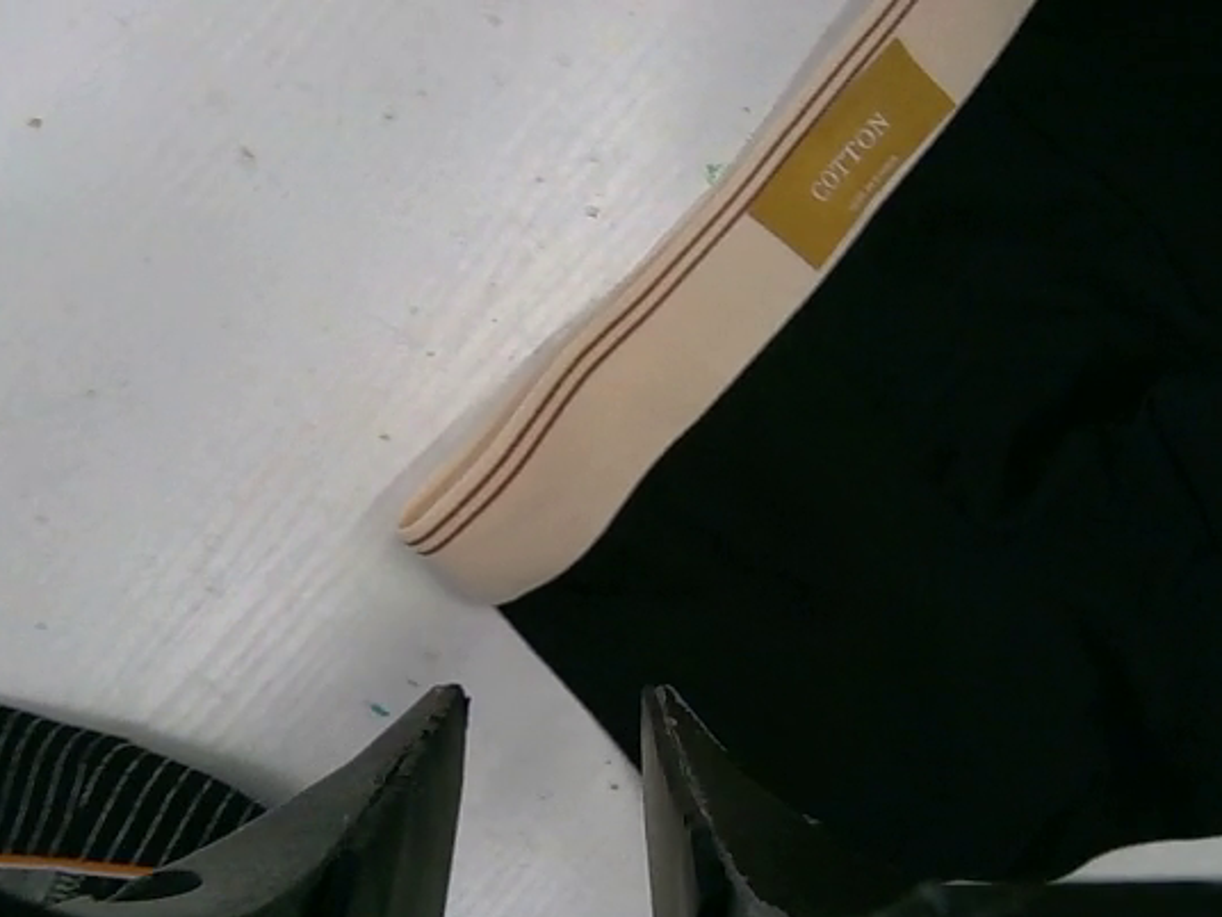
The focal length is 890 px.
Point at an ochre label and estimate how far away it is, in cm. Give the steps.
Location: (892, 103)
Endpoints: (782, 238), (922, 70)
Apparent size = √((922 − 782)² + (238 − 70)²) = 219 px
True size ≈ 5.8 cm
Depth = focal length × true size / apparent size = 890 × 5.8 / 219 = 23.6 cm
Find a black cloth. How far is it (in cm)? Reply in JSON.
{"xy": [972, 569], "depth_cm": 23.7}
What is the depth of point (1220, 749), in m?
0.251
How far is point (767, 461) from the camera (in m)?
0.229
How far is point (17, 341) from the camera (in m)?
0.201
